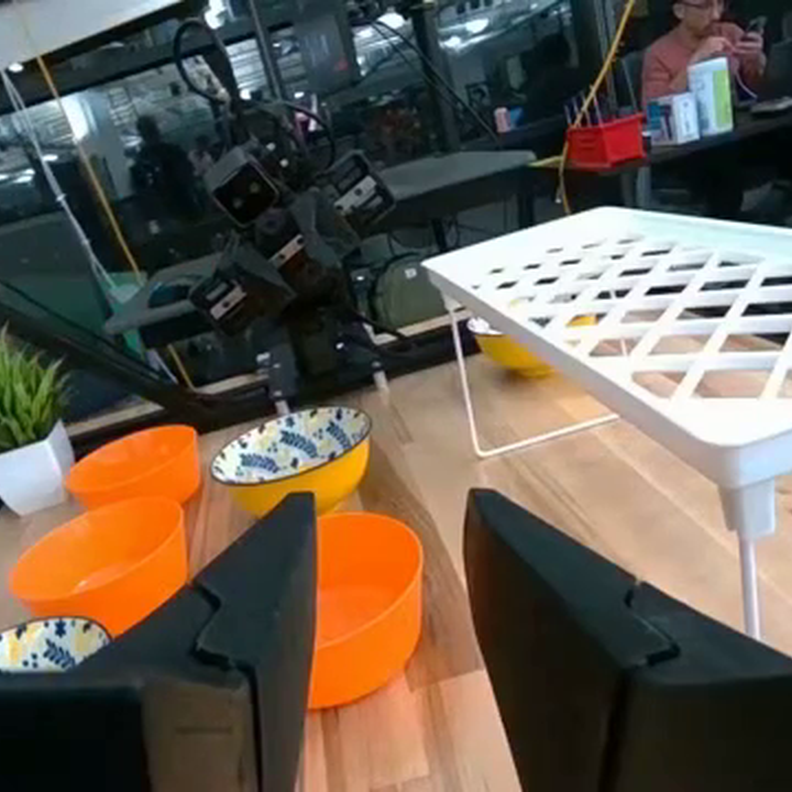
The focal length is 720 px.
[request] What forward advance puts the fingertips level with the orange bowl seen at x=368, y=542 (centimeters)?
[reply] 26.3 cm
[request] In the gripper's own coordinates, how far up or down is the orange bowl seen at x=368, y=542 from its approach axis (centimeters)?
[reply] down 16.8 cm
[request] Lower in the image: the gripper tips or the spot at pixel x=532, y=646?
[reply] the spot at pixel x=532, y=646
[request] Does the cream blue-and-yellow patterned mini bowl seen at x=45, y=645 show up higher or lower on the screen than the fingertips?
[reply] lower
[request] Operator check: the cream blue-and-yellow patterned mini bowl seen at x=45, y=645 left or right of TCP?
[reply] left
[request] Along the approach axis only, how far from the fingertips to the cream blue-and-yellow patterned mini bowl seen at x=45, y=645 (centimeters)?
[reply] 21.6 cm
